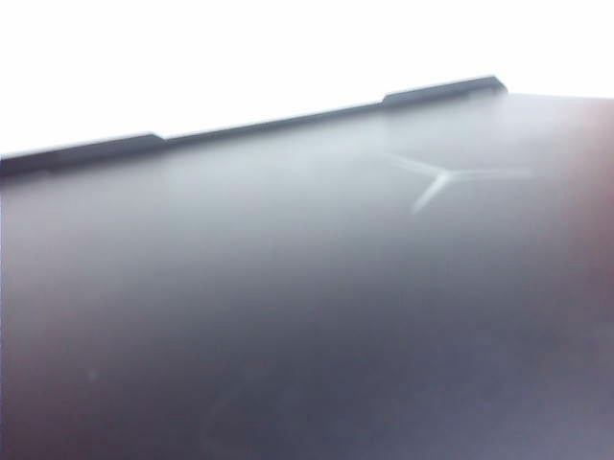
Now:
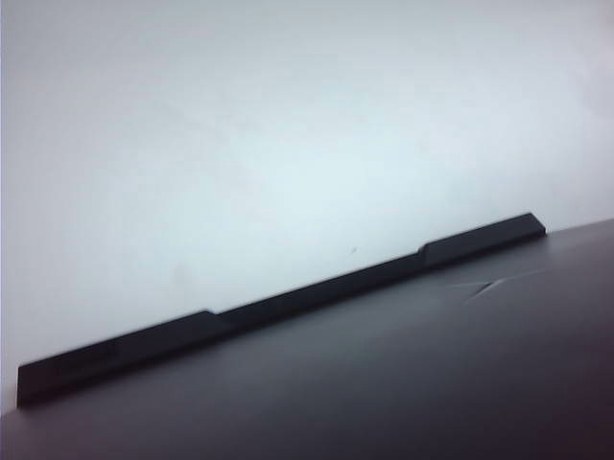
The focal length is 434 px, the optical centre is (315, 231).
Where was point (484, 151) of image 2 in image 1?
[446, 21]
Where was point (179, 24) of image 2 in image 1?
out of view
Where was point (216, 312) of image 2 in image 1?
[164, 138]
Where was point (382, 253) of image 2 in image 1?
[336, 102]
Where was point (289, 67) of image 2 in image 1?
out of view
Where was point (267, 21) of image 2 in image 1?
out of view
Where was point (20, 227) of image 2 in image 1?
out of view
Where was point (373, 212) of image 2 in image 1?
[329, 65]
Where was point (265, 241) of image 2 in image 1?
[216, 80]
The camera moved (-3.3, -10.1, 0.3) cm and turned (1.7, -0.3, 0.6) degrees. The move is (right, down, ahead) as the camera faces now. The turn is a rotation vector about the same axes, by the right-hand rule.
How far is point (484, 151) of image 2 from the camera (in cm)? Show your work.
In image 1: (446, 21)
Lens distortion: small
With the camera's turn undone = (446, 21) rotated by (-1.7, 0.3, -0.6) degrees = (445, 35)
Disparity in y = 35 - 151 = -116 px
Pixels from centre = 35 - 231 = -196 px
Depth = (focal length * move down - pixels from centre * move ahead) / disparity = (434 * (-10.1) - (-196) * 0.3) / (-116) = (-4383.4 - (-58.8)) / (-116) = -4324.6 / (-116) = 37.3 cm
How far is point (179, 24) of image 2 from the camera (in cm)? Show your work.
In image 1: out of view, so can't triangulate
Estimated depth: about 35.6 cm
